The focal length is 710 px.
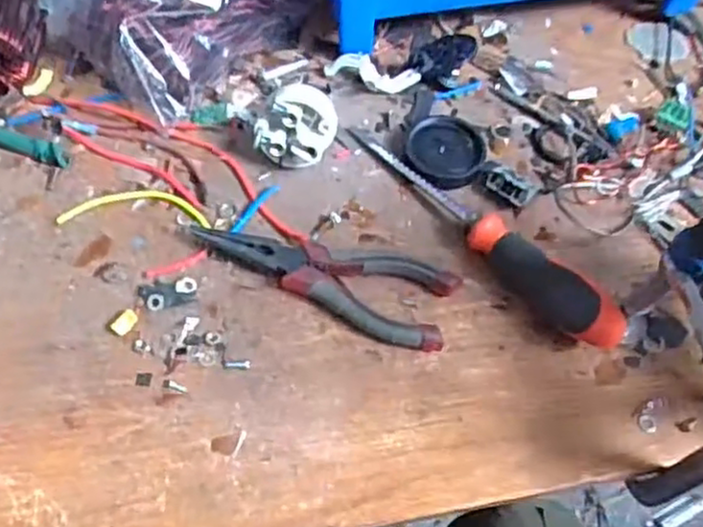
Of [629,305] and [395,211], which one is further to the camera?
[395,211]

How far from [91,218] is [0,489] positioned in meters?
0.16

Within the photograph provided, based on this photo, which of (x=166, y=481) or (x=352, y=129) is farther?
(x=352, y=129)

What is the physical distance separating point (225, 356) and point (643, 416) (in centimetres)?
23.2

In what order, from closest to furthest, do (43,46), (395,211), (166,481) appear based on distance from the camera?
(166,481) < (395,211) < (43,46)

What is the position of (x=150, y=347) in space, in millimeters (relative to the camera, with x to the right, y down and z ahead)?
(-111, 46, 389)

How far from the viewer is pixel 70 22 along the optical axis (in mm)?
481

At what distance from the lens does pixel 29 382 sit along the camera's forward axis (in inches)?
14.77

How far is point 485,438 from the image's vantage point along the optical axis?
376mm

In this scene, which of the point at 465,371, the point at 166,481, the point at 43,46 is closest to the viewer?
the point at 166,481

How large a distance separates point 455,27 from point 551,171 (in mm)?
151

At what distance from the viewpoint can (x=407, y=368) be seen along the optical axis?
39.1 cm

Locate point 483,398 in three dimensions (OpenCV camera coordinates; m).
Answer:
(0.072, 0.074, 0.386)

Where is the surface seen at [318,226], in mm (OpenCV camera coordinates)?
(-20, -23, 435)

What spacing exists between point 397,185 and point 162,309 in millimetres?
169

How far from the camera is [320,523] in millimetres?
349

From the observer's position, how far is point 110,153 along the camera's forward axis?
457 mm

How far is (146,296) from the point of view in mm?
404

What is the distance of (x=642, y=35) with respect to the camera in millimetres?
548

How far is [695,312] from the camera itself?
33.5cm

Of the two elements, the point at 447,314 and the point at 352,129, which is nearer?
the point at 447,314

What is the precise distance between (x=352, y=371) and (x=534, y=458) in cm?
10.7

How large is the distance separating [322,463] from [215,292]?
11.7 cm
